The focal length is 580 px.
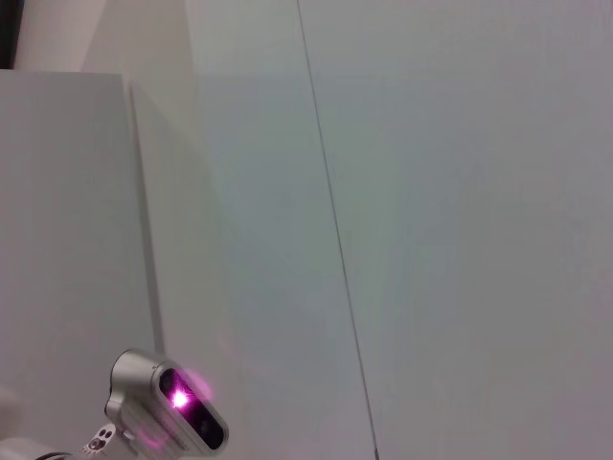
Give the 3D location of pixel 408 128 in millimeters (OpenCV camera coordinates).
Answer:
(84, -90, 509)

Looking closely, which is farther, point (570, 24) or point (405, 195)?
point (405, 195)

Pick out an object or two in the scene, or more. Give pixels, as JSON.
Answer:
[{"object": "pink light", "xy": [180, 396]}]

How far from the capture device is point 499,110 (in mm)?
433

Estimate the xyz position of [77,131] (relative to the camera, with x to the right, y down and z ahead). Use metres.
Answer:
(-0.538, -0.228, 1.336)

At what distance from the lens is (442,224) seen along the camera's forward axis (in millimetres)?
491

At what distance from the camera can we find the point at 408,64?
0.50 metres

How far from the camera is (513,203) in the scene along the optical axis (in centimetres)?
43.2

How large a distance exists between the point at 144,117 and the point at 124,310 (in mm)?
455

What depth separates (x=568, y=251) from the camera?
40.1 centimetres

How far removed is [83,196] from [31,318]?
0.29 meters

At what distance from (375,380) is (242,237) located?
1.088 ft

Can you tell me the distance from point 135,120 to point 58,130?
0.679 feet

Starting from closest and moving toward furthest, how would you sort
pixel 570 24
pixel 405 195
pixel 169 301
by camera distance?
1. pixel 570 24
2. pixel 405 195
3. pixel 169 301

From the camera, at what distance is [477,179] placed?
455mm

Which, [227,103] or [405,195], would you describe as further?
[227,103]

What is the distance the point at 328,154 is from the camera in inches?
24.22

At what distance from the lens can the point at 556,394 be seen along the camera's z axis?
42.1cm
